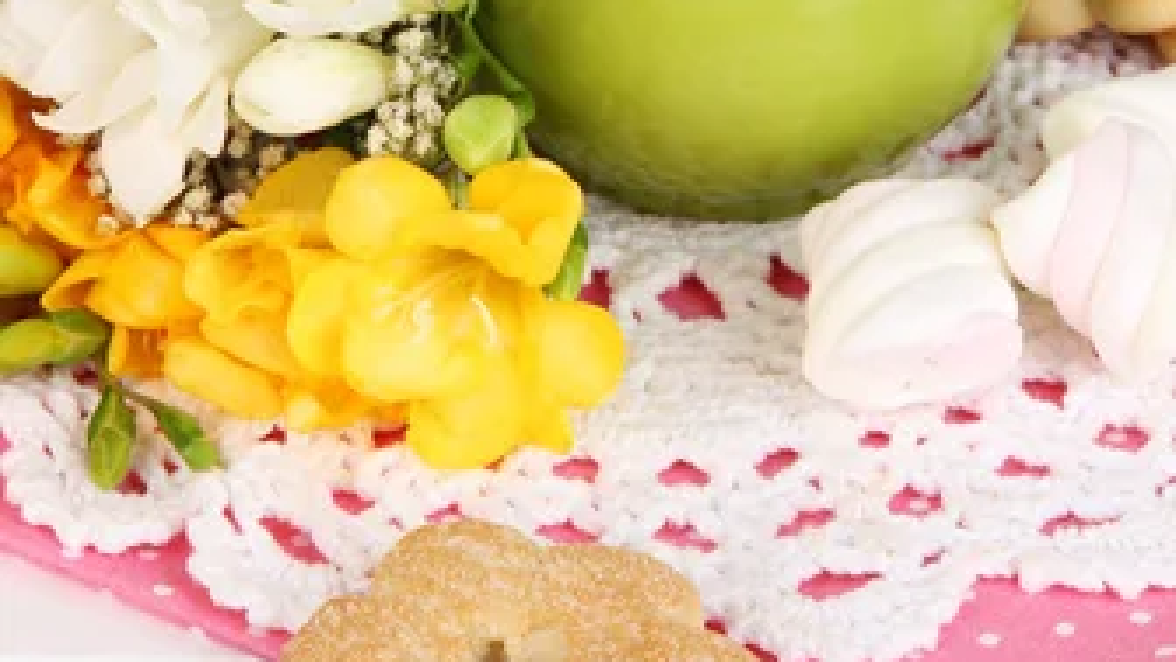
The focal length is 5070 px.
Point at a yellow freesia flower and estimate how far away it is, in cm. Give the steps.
Location: (453, 306)
Edges: (271, 180), (589, 404)
Span in the image = sqrt((589 - 271)^2 + (404 - 180)^2) = 389 px
Physical span ≈ 5.3 cm
Distance from the camera = focal length * physical span / span in the image = 5070 * 5.3 / 389 = 69.1 cm
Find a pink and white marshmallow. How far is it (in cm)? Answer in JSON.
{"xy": [1139, 215], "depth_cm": 69.7}
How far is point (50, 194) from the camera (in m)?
0.707
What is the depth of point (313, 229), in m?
0.698
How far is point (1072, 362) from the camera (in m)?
0.712
